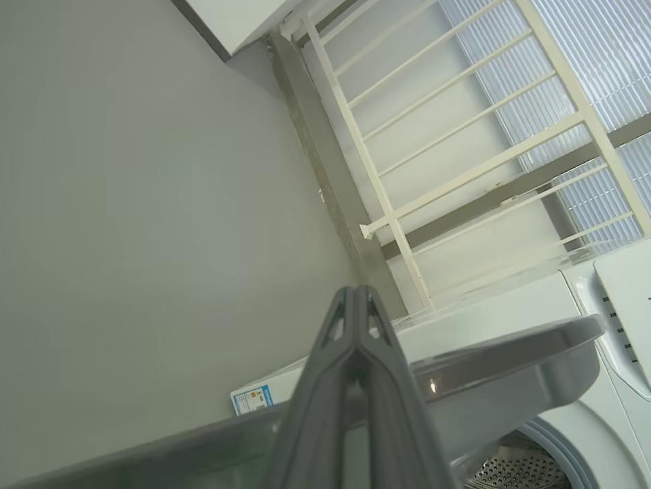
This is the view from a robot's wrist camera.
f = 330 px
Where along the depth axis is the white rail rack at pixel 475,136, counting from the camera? 47.3 in
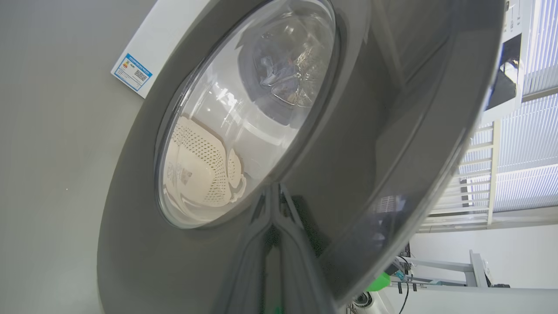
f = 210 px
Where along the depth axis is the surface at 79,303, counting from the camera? 15.6 in
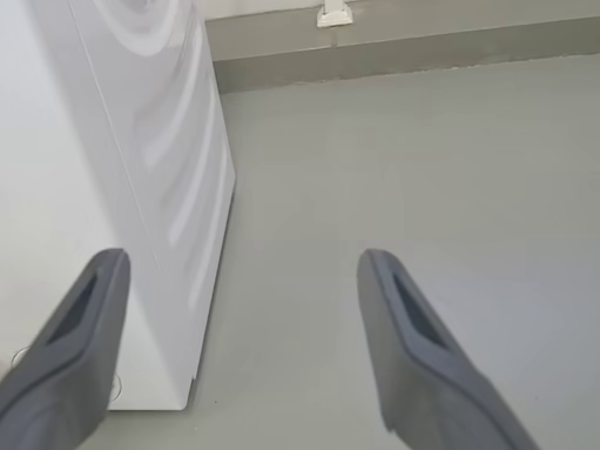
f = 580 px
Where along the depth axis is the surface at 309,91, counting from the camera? 42.9 in
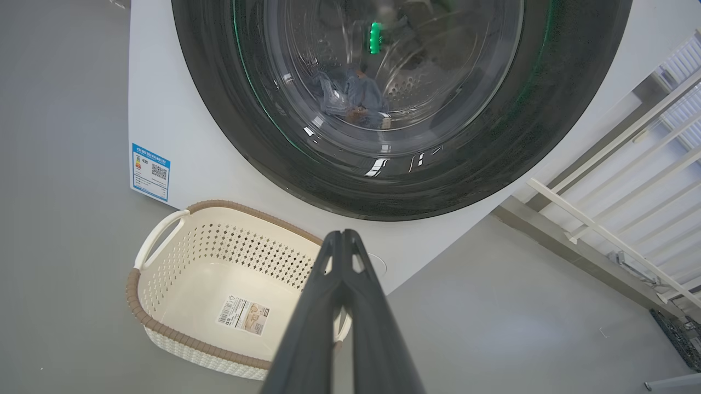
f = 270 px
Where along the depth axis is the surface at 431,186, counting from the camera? 14.9 in
